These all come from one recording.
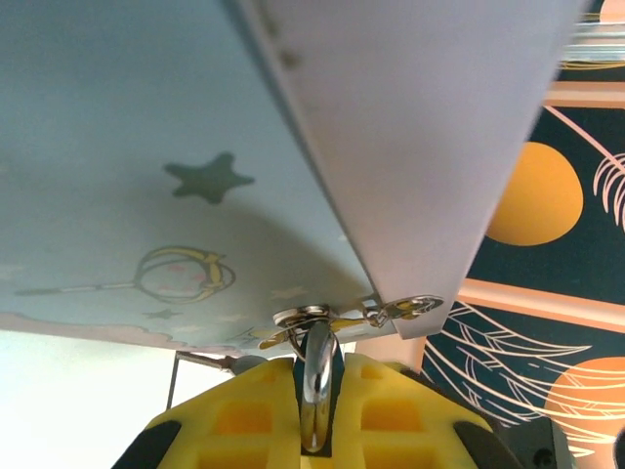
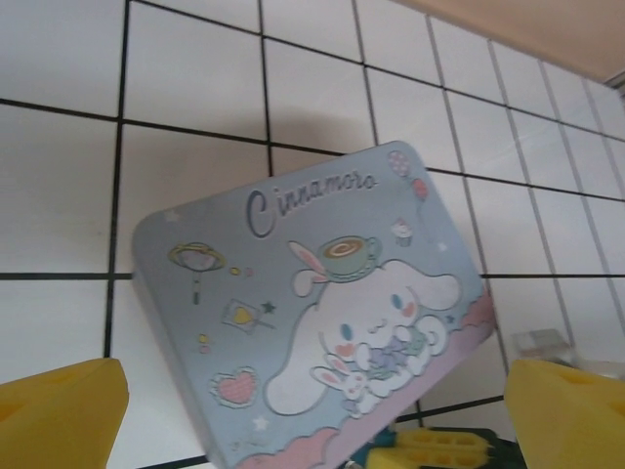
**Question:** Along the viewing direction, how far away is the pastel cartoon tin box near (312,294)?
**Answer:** About 0.180 m.

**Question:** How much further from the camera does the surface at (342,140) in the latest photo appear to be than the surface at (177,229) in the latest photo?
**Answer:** About 0.155 m.

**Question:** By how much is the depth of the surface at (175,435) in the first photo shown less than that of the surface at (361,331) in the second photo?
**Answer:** 0.125 m.

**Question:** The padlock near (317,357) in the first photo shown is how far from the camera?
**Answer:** About 0.072 m.

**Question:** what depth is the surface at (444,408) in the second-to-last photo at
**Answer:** About 0.067 m.

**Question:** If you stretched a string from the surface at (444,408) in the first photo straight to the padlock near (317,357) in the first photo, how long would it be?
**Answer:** About 0.024 m.

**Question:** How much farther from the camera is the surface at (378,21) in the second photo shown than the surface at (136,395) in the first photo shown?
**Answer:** 0.220 m.

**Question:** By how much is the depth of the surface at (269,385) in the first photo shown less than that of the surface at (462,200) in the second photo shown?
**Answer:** 0.284 m.

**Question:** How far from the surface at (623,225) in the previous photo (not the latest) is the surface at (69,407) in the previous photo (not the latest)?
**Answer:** About 0.739 m.

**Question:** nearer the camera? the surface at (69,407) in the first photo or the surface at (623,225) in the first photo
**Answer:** The surface at (69,407) in the first photo.

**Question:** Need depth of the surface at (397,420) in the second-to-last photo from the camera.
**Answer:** About 0.069 m.

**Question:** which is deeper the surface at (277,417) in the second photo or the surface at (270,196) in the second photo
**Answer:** The surface at (270,196) in the second photo.

